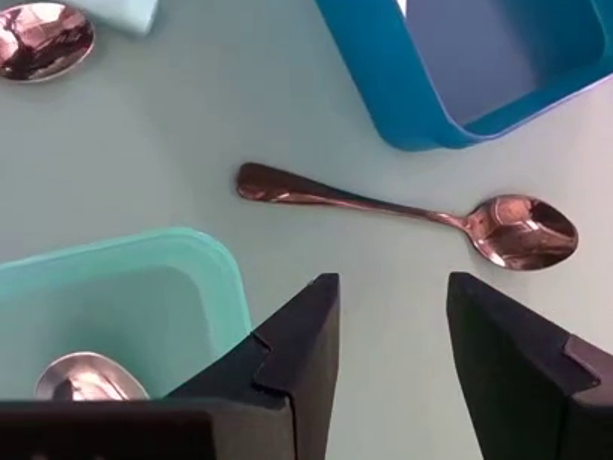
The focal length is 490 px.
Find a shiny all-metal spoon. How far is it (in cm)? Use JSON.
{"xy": [82, 377], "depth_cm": 17.8}
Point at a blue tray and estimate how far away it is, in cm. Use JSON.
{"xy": [533, 20], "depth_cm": 27.9}
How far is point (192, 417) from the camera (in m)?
0.03
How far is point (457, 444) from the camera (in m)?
0.24
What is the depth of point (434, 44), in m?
0.25
